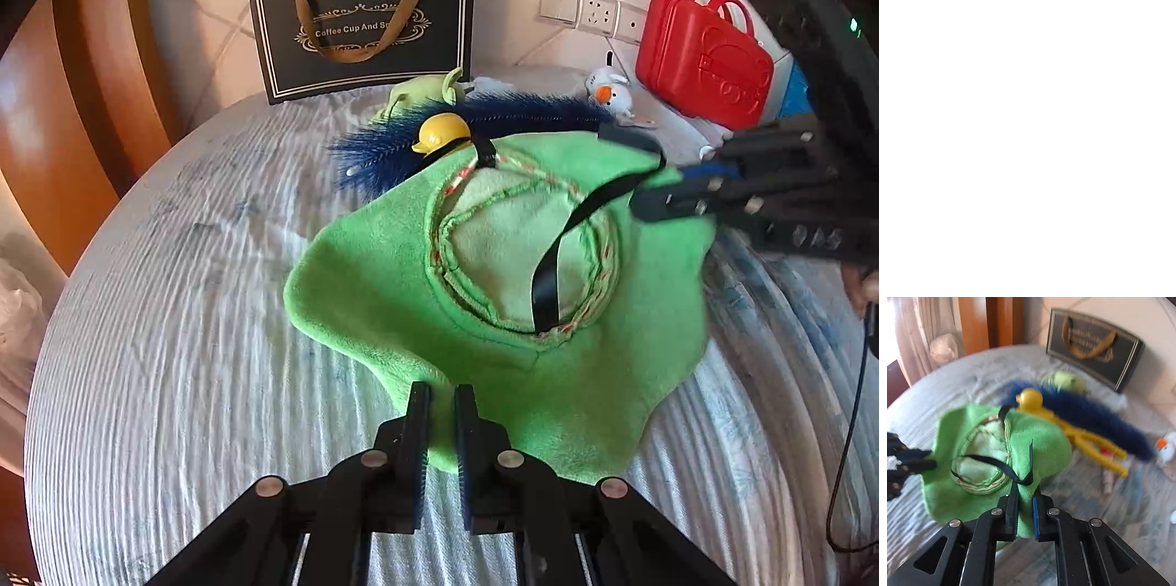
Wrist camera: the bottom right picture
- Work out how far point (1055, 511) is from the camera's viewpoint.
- From where the picture was taken, point (1055, 511) is about 76 mm away.
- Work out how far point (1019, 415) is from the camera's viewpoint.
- From where the picture was taken, point (1019, 415) is about 149 mm away.
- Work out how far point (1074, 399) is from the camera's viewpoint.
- From where the picture was taken, point (1074, 399) is about 211 mm away.
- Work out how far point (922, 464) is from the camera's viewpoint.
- From where the picture was taken, point (922, 464) is about 142 mm away.
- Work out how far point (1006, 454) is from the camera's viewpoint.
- From where the picture was taken, point (1006, 454) is about 159 mm away.
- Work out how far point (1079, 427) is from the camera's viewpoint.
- From where the picture was taken, point (1079, 427) is about 205 mm away.
